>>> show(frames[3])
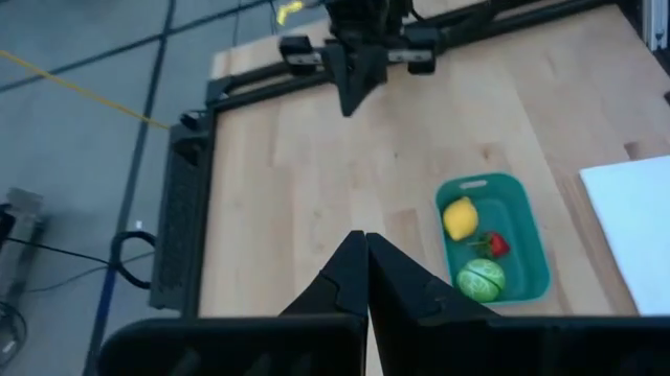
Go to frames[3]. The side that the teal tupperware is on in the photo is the right.
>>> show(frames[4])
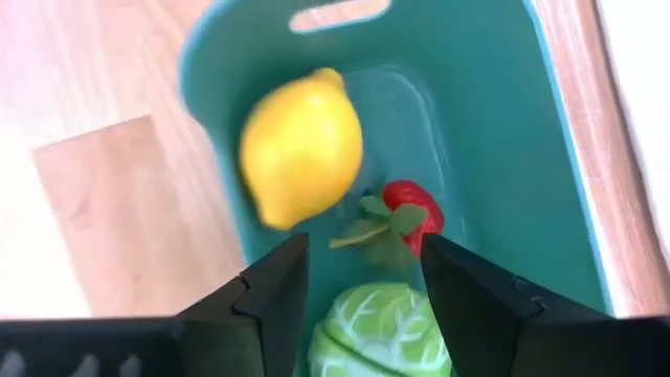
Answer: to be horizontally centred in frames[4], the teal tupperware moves left.
